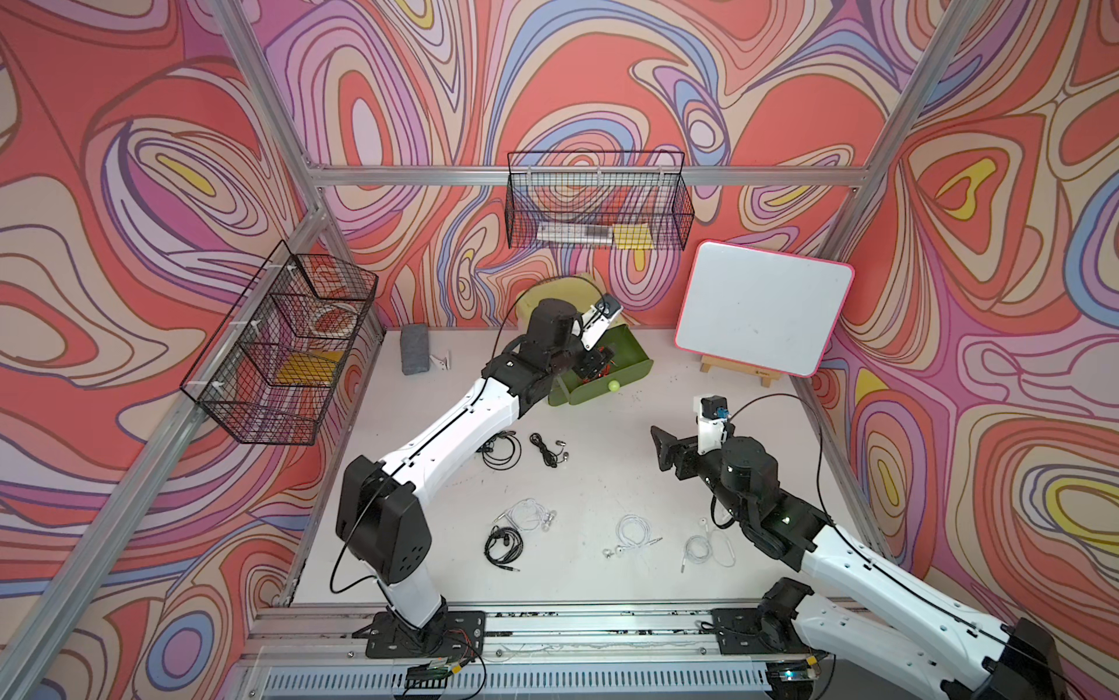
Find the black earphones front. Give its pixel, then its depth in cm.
(504, 545), 84.4 cm
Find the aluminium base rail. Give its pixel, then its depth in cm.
(531, 650), 74.0 cm
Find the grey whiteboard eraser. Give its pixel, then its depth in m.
(414, 338), 1.166 m
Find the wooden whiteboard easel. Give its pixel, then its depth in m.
(766, 375), 1.068 m
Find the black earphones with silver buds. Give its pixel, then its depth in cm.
(551, 459), 95.3 cm
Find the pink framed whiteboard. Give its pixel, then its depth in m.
(769, 314), 1.010 m
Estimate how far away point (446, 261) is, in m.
1.095
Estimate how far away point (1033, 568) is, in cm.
61.3
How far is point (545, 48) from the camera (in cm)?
76.2
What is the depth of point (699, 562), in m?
0.831
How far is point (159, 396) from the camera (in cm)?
59.6
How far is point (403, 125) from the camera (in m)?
0.852
